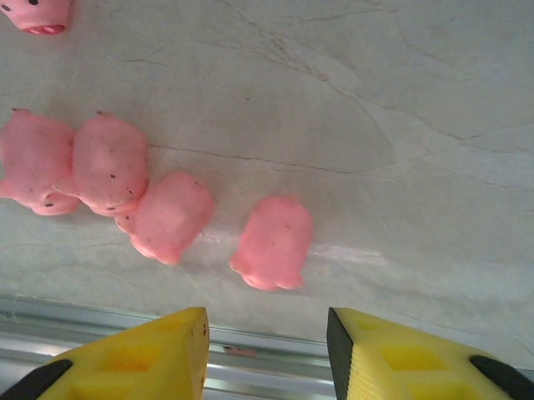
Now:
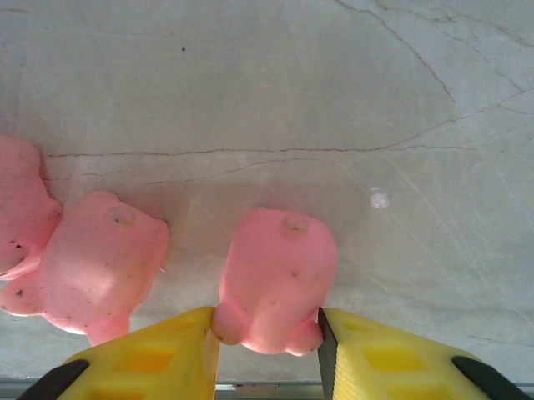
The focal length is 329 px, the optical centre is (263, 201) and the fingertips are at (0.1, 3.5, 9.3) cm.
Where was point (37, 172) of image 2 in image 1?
[145, 153]
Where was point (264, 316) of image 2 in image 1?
[266, 254]
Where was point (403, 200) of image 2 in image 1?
[361, 207]
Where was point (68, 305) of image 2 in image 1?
[151, 231]
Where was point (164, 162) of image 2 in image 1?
[221, 161]
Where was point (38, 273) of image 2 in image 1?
[136, 210]
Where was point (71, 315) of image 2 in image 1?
[150, 239]
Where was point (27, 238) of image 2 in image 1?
[133, 189]
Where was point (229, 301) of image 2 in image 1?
[245, 246]
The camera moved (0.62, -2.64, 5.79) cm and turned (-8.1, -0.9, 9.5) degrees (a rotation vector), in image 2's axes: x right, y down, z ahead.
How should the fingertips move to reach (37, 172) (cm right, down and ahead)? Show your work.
Same point in image 1: (145, 153)
Lens distortion: small
Without the rotation = (145, 153) rotated by (8.1, 0.9, -9.5) degrees = (137, 125)
Shift in x = 137 - 37 = 100 px
Pixels from centre = 137 - 263 = -126 px
Depth = (focal length * move right - pixels from centre * move ahead) / shift = (329 * 0.62 - (-126) * 5.79) / 100 = (203.98 - (-729.54)) / 100 = 933.52 / 100 = 9.3 cm
Right of the camera = (x - centre x) * depth / focal length = (37 - 263) * 9.3 / 329 = -6.4 cm
Down from the camera = (y - centre y) * depth / focal length = (172 - 201) * 9.3 / 329 = -0.8 cm
From the fingertips = (right, down, depth) - fingertips = (-6.4, -0.8, 9.3) - (0.1, 3.5, 9.3) = (-6.5, -4.3, 0.0) cm
Between the fingers? no
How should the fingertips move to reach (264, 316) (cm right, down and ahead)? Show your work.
Same point in image 1: (266, 254)
Lens distortion: small
Without the rotation = (266, 254) rotated by (8.1, 0.9, -9.5) degrees = (276, 206)
Shift in y = 206 - 316 = -110 px
Pixels from centre = 206 - 201 = 5 px
Depth = (focal length * move down - pixels from centre * move ahead) / shift = (329 * (-2.64) - 5 * 5.79) / (-110) = (-868.56 - 28.95) / (-110) = -897.51 / (-110) = 8.2 cm
Right of the camera = (x - centre x) * depth / focal length = (264 - 263) * 8.2 / 329 = 0.0 cm
Down from the camera = (y - centre y) * depth / focal length = (316 - 201) * 8.2 / 329 = 2.9 cm
From the fingertips = (right, down, depth) - fingertips = (0.0, 2.9, 8.2) - (0.1, 3.5, 9.3) = (-0.1, -0.6, -1.1) cm
Between the fingers? maybe
